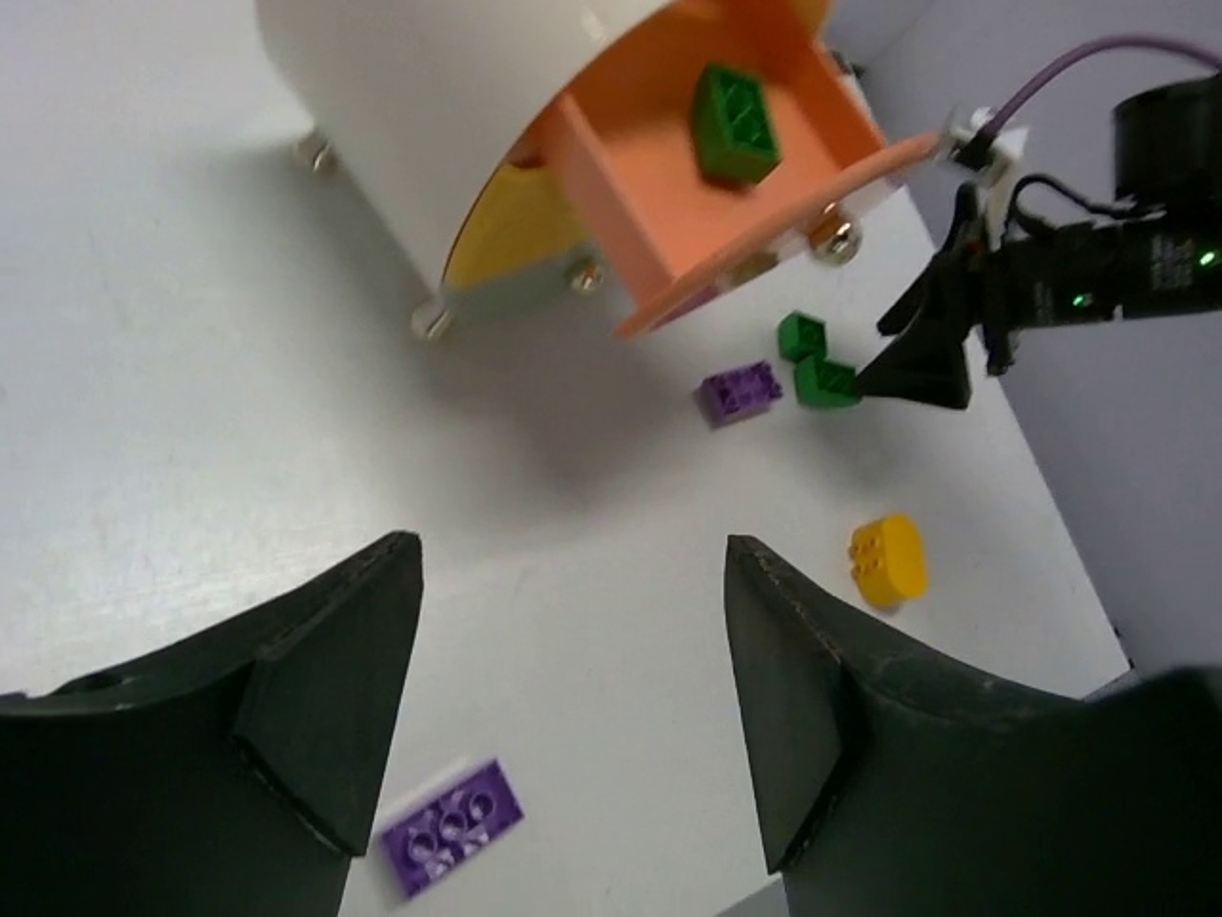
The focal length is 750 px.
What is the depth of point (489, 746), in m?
0.386
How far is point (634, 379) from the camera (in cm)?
51.7
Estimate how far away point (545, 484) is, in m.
0.456
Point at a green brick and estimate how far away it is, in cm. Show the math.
Location: (732, 125)
Edges: (715, 66), (746, 182)
Apparent size = √((746 − 715)² + (182 − 66)²) = 120 px
Actual size ≈ 5.5 cm
Depth = focal length × actual size ÷ apparent size = 750 × 5.5 ÷ 120 = 34.4 cm
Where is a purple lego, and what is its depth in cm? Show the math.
Location: (434, 839)
Edges: (394, 867), (510, 790)
Apparent size = √((510 − 394)² + (867 − 790)²) = 139 px
Actual size ≈ 6.1 cm
Depth = focal length × actual size ÷ apparent size = 750 × 6.1 ÷ 139 = 32.9 cm
